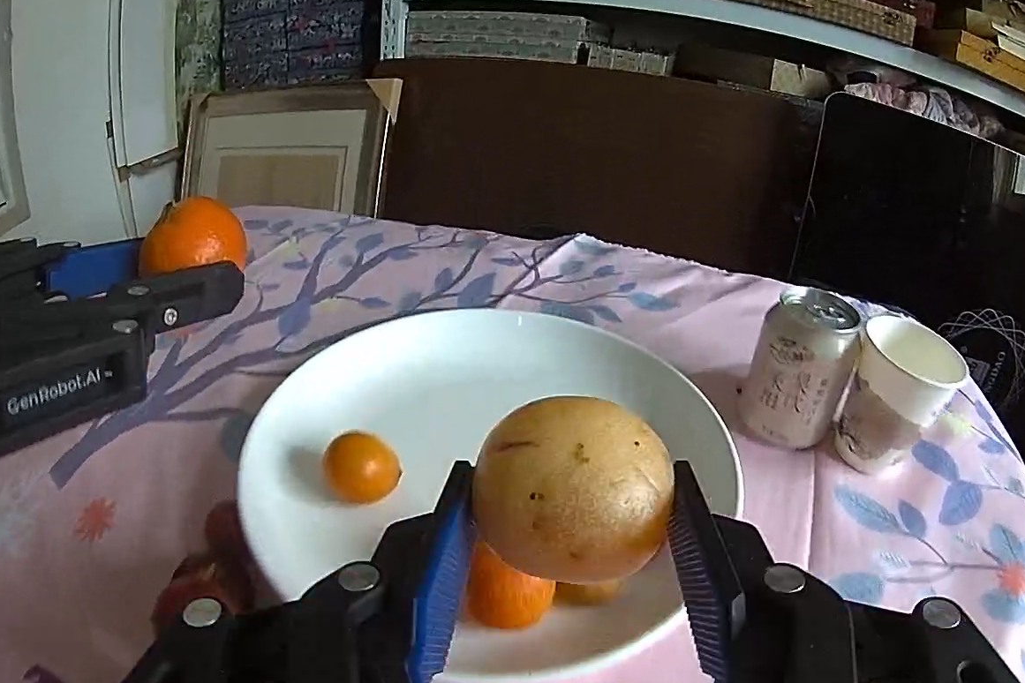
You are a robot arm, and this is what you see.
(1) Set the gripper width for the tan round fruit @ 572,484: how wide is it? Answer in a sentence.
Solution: The width across the tan round fruit @ 572,484 works out to 4.0 centimetres.
